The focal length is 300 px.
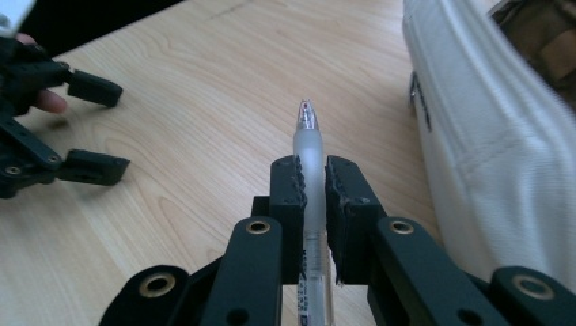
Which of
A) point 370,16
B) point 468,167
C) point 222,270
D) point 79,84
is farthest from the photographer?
point 370,16

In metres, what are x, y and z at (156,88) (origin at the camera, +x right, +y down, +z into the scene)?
(-0.132, -0.074, 0.297)

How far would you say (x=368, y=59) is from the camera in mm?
310

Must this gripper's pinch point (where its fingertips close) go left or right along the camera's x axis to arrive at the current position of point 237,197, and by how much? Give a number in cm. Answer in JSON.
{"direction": "left", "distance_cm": 4.5}

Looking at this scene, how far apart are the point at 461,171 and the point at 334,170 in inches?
2.15

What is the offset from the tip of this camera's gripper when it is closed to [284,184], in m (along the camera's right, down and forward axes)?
(-0.010, 0.000, -0.025)

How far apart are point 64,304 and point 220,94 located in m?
0.20

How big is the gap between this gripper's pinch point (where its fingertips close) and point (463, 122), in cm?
6.5

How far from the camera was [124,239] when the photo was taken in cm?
19.9

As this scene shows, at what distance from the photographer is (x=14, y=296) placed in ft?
0.59

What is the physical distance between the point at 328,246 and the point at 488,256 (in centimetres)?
5.6

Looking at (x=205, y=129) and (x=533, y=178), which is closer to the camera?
(x=533, y=178)

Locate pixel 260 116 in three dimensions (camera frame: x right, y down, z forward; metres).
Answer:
(-0.024, -0.042, 0.265)

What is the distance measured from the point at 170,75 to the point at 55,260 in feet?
0.65

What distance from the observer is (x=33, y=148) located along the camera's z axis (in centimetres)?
18.1

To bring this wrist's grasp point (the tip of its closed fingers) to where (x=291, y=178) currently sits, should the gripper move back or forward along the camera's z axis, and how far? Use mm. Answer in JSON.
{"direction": "back", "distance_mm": 23}

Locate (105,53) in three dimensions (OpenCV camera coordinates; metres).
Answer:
(-0.214, -0.128, 0.344)

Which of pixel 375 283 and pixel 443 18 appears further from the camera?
pixel 443 18

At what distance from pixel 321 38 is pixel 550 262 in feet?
1.01

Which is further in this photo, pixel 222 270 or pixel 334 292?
pixel 334 292

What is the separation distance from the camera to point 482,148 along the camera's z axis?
0.10m

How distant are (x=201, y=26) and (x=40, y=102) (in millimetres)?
205

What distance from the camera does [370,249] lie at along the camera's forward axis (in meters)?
0.08

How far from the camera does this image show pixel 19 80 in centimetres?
21.0

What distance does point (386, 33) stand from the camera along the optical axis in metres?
0.34

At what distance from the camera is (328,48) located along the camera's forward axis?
327 mm

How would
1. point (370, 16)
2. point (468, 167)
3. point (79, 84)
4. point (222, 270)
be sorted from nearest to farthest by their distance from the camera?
1. point (222, 270)
2. point (468, 167)
3. point (79, 84)
4. point (370, 16)
